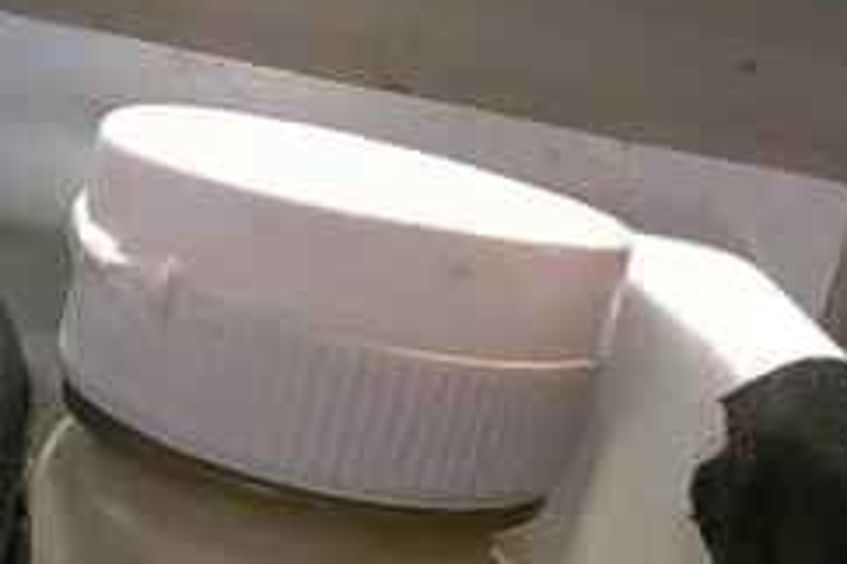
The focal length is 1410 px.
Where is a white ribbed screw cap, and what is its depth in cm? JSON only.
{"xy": [327, 313], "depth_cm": 8.1}
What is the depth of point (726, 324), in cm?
11.3
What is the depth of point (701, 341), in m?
0.111
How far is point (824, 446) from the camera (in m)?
0.085
